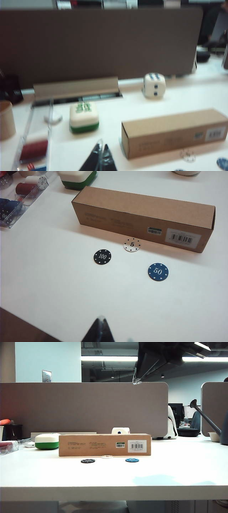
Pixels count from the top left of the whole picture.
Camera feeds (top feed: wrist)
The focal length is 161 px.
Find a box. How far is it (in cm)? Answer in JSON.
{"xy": [171, 132], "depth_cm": 40.2}
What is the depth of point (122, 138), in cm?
43.6
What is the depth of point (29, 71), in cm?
68.9
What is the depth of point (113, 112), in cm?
59.2
